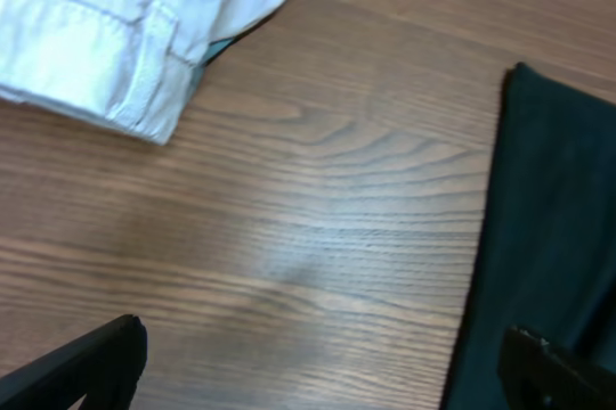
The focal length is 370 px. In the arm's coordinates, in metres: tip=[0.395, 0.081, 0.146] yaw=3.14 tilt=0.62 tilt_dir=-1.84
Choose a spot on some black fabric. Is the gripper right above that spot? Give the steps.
Black fabric: at (581, 273)
Spot straight below the gripper: (279, 287)
Error right in the picture ≈ 0.236 m
Error up in the picture ≈ 0.009 m
Picture right, in the arm's axes = (cos(yaw), sin(yaw)) = (cos(3.14), sin(3.14)) = (-1.000, 0.002)
Picture up, in the arm's axes = (-sin(yaw), cos(yaw)) = (-0.002, -1.000)
Move = error right * picture right + error up * picture up = 0.236 * (-1.000, 0.002) + 0.009 * (-0.002, -1.000) = (-0.236, -0.009) m
Target = tip + move = (0.395, 0.081) + (-0.236, -0.009) = (0.159, 0.072) m
Length of the move = sqrt((-0.236)^2 + (-0.009)^2) = 0.236 m
Lined up (within 0.02 m)? 0.236 >= 0.02, so no
